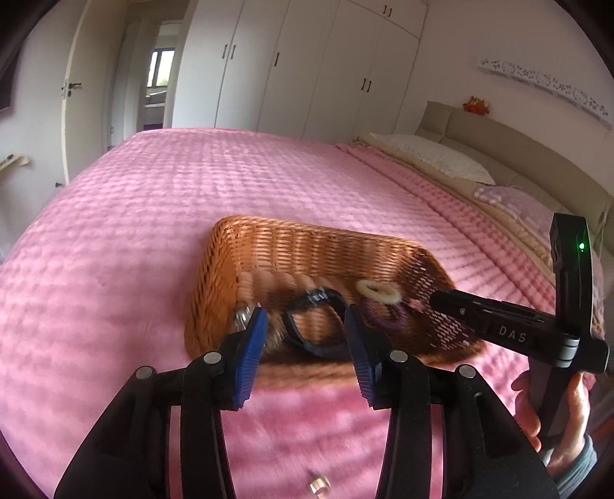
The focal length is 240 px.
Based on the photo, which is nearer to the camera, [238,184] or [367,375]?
[367,375]

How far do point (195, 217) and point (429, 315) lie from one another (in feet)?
1.21

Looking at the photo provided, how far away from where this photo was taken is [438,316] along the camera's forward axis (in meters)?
0.26

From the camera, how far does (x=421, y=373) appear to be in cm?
6.5

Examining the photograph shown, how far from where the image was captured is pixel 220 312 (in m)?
0.18

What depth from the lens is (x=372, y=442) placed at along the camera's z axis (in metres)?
0.15

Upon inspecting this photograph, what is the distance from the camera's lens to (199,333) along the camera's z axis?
139 millimetres

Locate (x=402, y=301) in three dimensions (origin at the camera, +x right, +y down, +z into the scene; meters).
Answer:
(0.129, 0.064, 0.295)

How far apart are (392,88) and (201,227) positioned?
2.39 m

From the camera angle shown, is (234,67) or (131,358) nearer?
(131,358)

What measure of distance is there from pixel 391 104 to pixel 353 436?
8.363 feet

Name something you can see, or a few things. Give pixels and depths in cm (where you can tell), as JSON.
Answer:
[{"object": "green light", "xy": [581, 246]}, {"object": "pink quilted bedspread", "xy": [154, 215], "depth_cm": 31.9}, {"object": "black bracelet", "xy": [313, 324]}, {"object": "wicker basket", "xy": [384, 246], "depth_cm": 31.2}]

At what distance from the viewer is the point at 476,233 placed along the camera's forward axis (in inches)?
25.16

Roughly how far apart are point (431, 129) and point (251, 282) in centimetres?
188.2

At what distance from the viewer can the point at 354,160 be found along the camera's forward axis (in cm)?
105.2

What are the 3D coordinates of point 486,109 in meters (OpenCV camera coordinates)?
(1.326, -1.072, 1.115)

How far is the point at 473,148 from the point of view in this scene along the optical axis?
1199 millimetres

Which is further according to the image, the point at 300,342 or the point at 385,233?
the point at 385,233
